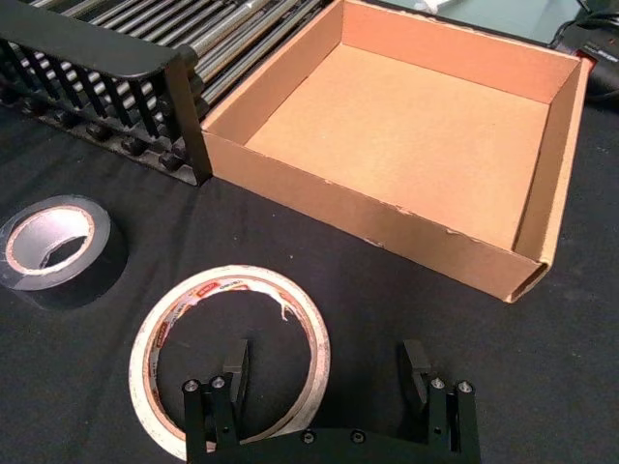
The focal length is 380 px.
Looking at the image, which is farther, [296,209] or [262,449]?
[296,209]

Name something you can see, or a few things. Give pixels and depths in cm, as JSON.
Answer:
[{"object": "brown box", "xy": [367, 217], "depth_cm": 20.9}, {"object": "silver tape", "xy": [102, 263], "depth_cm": 19.1}]

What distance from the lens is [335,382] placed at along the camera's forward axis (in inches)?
6.97

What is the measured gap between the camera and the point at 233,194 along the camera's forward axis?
0.24 m

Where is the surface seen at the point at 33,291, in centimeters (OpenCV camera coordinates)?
(-13.1, 2.5, 17.8)

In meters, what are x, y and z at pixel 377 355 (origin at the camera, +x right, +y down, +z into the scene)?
(0.032, 0.057, 0.185)

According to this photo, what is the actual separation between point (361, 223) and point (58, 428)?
17.3 cm

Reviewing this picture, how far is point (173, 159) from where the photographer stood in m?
0.24

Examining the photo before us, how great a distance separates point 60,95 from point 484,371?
31.9 cm

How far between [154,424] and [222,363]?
0.04m

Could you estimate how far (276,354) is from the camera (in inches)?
7.27

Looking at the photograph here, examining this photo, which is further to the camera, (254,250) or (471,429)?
(254,250)

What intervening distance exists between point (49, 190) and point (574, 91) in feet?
1.16

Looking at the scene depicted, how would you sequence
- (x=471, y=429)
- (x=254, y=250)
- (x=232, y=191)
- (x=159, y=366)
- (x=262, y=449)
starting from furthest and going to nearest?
(x=232, y=191)
(x=254, y=250)
(x=159, y=366)
(x=471, y=429)
(x=262, y=449)

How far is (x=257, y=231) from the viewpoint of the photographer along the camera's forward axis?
0.742 feet

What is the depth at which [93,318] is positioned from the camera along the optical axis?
19.3cm

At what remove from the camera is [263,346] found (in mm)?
187

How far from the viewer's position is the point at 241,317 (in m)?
0.20
